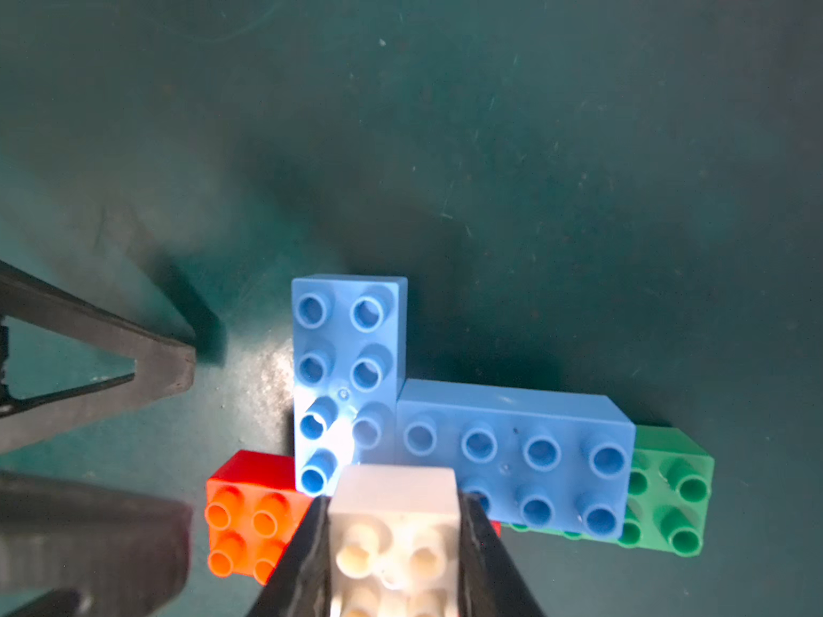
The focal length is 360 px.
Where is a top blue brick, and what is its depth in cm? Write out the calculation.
Location: (349, 312)
Opposite edges: (294, 385), (402, 385)
Size in the image = 402 - 294 = 108 px
Actual size ≈ 3.4 cm
Depth = focal length * actual size / size in the image = 360 * 3.4 / 108 = 11.3 cm
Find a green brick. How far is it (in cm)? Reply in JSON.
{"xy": [673, 467], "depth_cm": 10.8}
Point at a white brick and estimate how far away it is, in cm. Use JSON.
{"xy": [395, 516], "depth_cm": 7.8}
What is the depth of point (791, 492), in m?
0.13
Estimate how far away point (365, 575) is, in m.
0.08
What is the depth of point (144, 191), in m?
0.15
